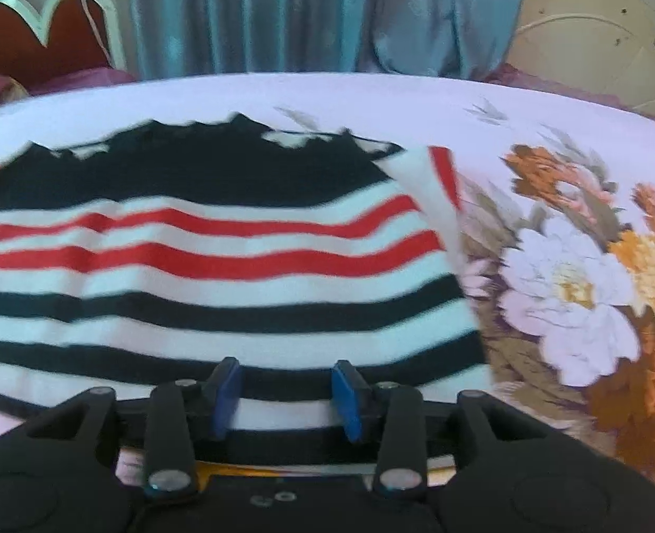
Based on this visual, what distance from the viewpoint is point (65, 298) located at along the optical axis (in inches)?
7.09

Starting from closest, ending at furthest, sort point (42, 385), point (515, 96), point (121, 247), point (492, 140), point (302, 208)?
point (42, 385)
point (121, 247)
point (302, 208)
point (492, 140)
point (515, 96)

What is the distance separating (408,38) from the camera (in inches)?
46.57

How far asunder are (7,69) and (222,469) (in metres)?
2.021

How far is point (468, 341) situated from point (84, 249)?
21.7 cm

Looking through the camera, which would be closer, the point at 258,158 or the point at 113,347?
the point at 113,347

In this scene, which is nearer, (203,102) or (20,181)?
(20,181)

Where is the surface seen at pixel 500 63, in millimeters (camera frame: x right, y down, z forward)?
(662, -749, 1227)

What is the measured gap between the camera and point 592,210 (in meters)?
0.294

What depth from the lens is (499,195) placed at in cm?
29.9

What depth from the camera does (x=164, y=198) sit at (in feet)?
0.779

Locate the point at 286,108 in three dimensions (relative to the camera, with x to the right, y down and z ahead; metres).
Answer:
(-0.039, -0.165, 0.385)

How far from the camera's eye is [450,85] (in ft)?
1.504

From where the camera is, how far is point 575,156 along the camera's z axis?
35.9 centimetres

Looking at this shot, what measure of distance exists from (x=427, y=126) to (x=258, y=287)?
0.267 metres

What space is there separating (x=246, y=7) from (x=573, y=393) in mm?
1474

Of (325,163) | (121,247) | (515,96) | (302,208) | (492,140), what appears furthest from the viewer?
(515,96)

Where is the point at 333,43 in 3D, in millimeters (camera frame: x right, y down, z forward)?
(40, -828, 1298)

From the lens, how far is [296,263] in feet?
0.689

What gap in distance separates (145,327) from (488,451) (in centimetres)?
15.9

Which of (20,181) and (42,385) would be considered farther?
(20,181)

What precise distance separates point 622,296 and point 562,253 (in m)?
0.058

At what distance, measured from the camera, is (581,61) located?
127.4 centimetres
